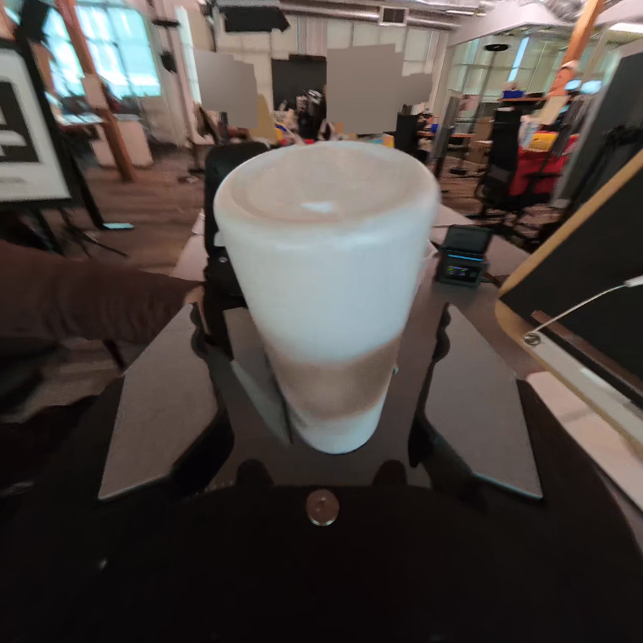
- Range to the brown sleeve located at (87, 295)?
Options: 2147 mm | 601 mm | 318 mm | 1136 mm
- 318 mm
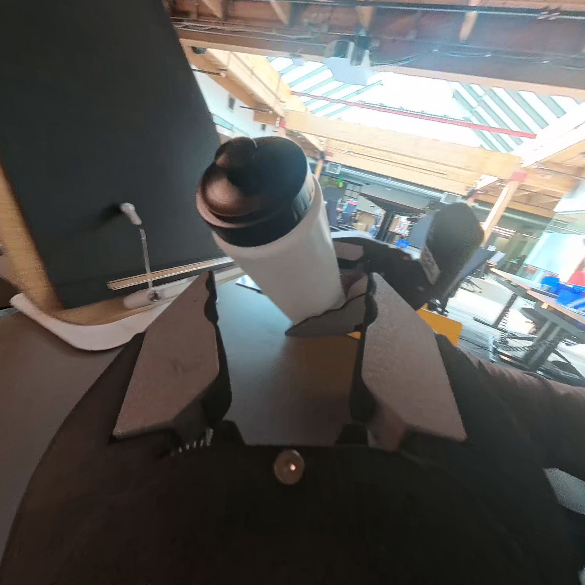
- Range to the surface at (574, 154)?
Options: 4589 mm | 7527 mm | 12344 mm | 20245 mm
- 4589 mm
